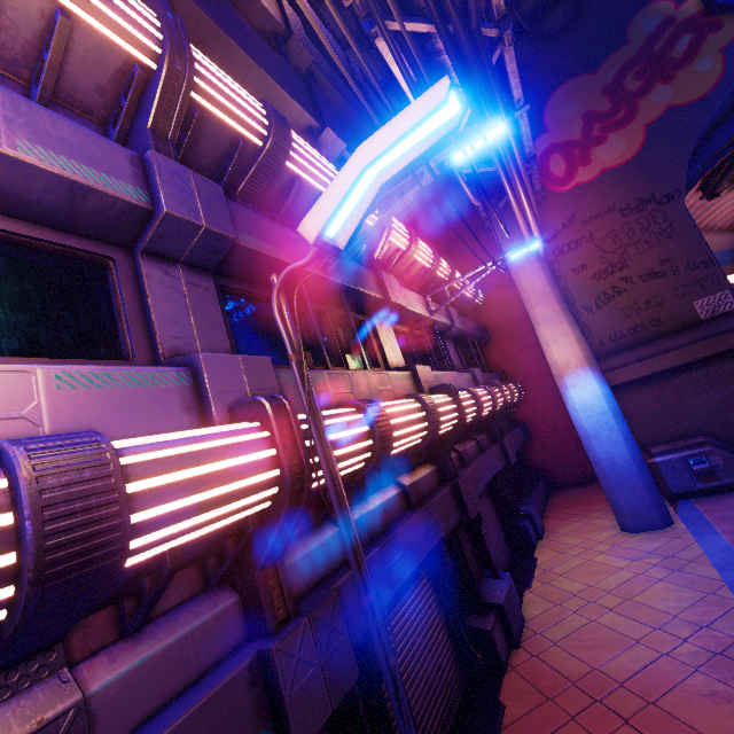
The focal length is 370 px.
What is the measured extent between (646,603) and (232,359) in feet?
27.0

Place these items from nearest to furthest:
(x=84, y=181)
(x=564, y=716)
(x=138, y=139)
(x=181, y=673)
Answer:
(x=181, y=673) → (x=84, y=181) → (x=138, y=139) → (x=564, y=716)

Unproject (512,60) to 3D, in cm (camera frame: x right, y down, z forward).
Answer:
(303, -642, 768)

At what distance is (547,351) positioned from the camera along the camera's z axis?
11406 mm

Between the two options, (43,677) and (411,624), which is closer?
(43,677)

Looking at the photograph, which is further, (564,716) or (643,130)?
(643,130)

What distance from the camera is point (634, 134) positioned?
1273cm

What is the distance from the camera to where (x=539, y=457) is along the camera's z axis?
52.1 ft

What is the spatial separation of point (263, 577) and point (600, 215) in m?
15.5

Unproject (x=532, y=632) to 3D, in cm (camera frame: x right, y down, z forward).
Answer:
(309, 495, 685)

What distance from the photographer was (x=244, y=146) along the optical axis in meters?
5.06

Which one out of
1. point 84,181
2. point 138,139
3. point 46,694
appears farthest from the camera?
point 138,139

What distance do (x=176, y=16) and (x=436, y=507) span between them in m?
7.52

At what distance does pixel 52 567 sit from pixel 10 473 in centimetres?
47

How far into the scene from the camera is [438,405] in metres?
6.66

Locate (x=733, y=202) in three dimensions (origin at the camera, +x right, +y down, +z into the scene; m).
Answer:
(25.02, -11.24, 25.06)

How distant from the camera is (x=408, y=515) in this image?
18.6 ft

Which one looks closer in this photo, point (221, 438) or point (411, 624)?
point (221, 438)

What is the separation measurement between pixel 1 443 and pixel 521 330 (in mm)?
17040

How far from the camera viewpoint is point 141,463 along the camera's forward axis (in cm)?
215

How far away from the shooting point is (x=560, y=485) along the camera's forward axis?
1547cm

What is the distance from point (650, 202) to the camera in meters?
12.5

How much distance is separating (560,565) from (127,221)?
1087cm
